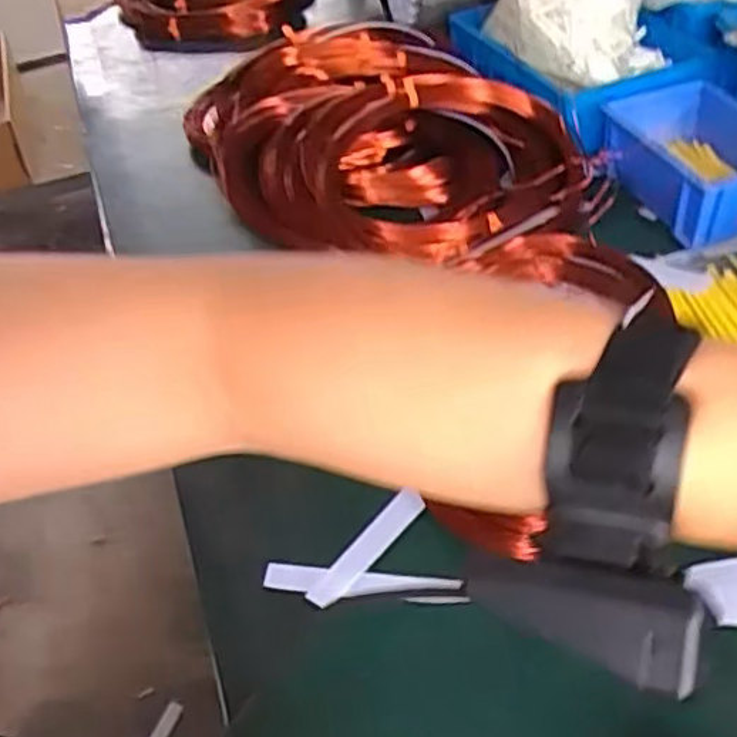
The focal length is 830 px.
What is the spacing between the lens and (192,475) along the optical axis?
490 millimetres

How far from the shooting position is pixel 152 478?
4.636 ft

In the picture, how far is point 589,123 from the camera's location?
0.689 m

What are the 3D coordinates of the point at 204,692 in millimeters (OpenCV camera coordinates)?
(-248, 489, 1229)

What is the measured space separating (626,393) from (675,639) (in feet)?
0.218

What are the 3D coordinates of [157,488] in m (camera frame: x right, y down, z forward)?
(-0.368, 0.210, 1.436)

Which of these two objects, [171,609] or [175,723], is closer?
[175,723]

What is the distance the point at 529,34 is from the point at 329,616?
21.39 inches

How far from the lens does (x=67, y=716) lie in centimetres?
119.9

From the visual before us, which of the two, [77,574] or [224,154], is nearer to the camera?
[224,154]

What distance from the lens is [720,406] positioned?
0.217 meters

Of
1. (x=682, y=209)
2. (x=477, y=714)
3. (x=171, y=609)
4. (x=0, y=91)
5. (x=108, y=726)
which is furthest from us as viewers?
(x=0, y=91)

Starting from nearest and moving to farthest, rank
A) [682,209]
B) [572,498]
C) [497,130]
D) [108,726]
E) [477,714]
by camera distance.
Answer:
1. [572,498]
2. [477,714]
3. [682,209]
4. [497,130]
5. [108,726]

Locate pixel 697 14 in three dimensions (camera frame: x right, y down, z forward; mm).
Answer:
(276, -295, 726)

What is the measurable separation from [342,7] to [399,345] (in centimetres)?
91.1

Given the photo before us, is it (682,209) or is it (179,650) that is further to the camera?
(179,650)

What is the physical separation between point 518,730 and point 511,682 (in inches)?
0.92

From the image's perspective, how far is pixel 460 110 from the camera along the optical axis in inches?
26.75

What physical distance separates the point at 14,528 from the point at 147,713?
447mm

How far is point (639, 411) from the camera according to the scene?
8.72 inches

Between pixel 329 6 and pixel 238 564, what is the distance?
0.810 m

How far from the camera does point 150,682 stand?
49.00 inches

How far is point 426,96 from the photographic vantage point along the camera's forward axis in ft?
2.210
